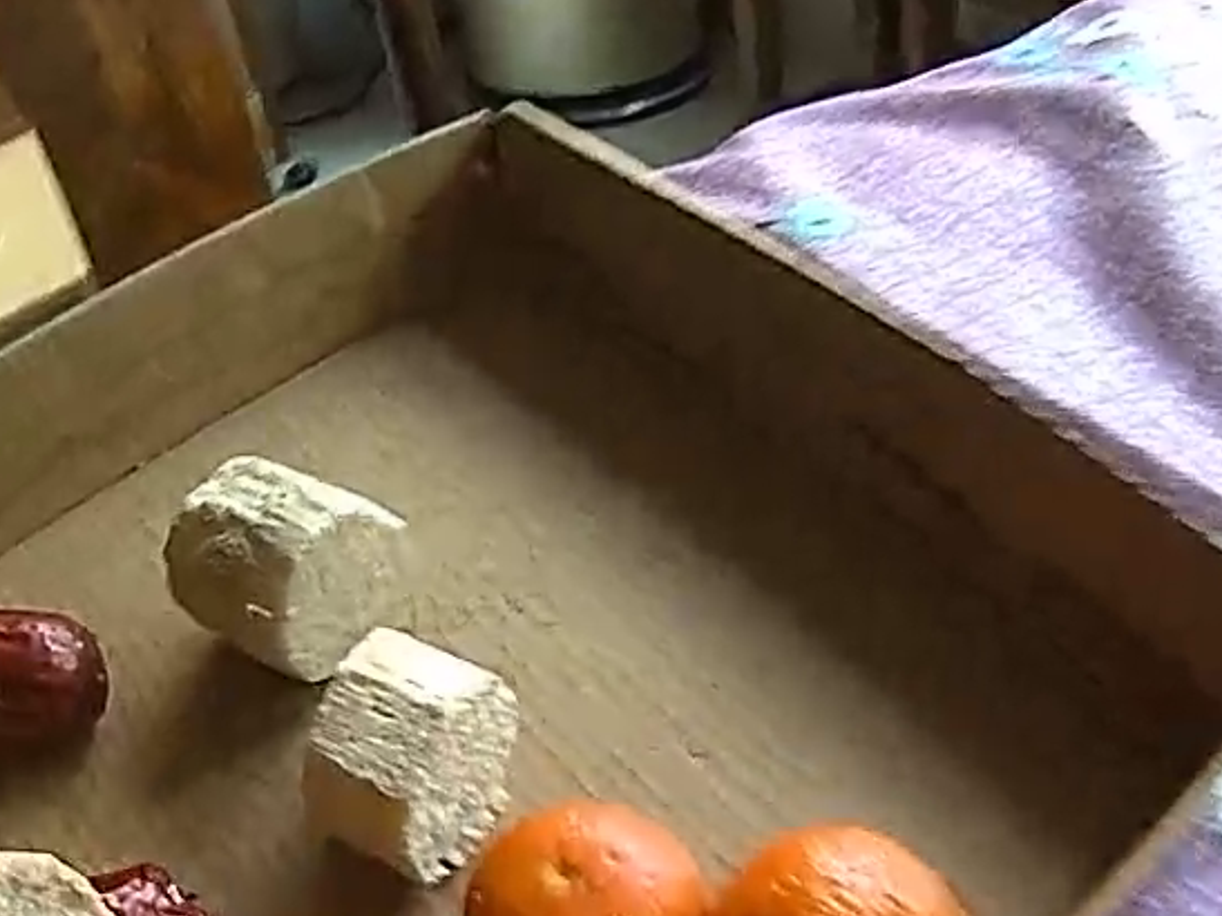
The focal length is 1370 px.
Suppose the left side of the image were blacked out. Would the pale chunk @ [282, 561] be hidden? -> yes
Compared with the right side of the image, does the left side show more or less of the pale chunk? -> more
